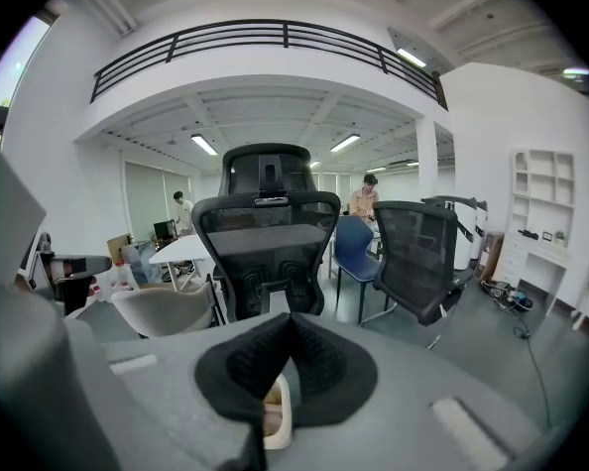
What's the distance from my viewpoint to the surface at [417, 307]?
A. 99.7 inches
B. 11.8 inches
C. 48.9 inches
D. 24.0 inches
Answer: D
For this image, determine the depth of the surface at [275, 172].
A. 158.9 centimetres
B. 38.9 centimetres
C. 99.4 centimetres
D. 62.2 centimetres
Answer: B
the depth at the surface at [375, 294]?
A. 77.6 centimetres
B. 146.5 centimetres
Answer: B
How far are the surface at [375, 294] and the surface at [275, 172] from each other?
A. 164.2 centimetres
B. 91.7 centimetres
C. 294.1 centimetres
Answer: A
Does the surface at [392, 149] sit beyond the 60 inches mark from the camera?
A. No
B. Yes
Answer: B
